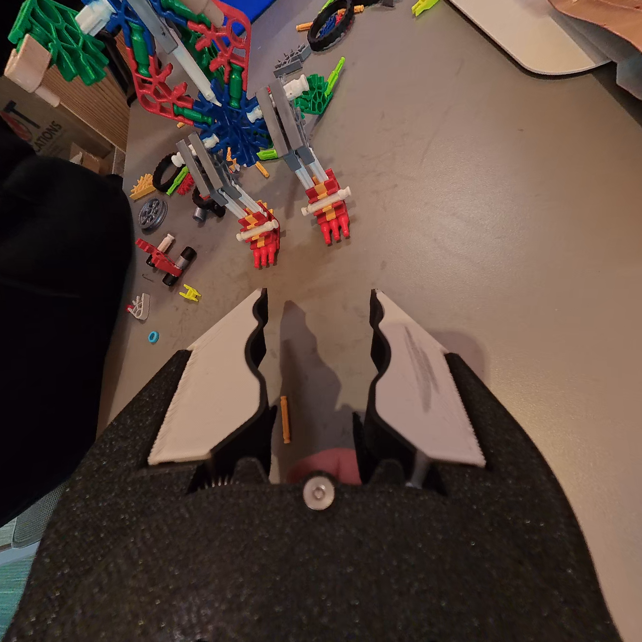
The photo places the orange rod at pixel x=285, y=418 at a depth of 154 mm.
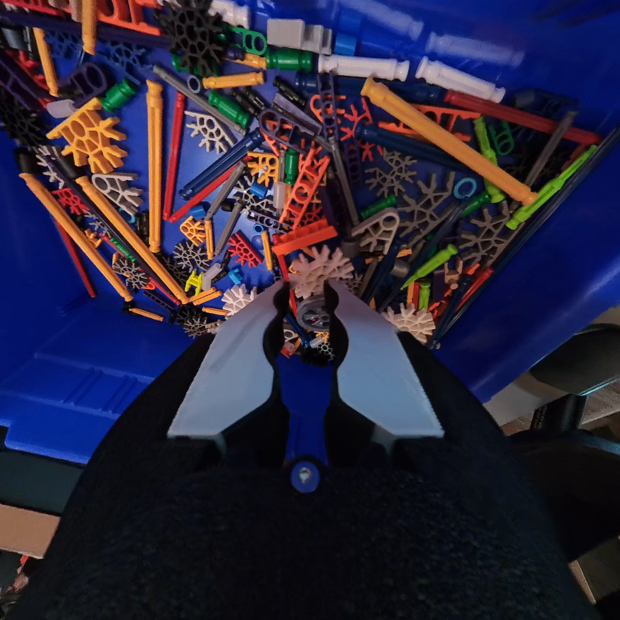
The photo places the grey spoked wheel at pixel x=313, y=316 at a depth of 165 mm.
